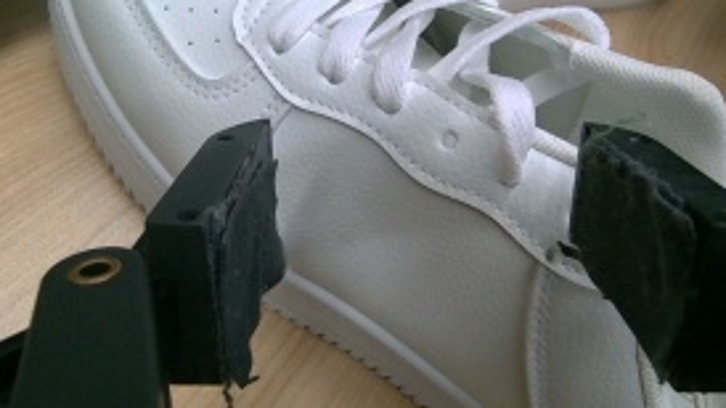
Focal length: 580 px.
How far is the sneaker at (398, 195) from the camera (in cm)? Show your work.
Physical size ≈ 10.3 cm
Edges: (318, 329), (508, 16)
Apparent size = √((508 − 318)² + (329 − 16)²) = 366 px
Distance from the camera = focal length × physical size ÷ apparent size = 580 × 10.3 ÷ 366 = 16.3 cm
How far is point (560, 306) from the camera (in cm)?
12.3
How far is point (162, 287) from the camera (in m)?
0.073
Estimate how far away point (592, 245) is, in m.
0.094
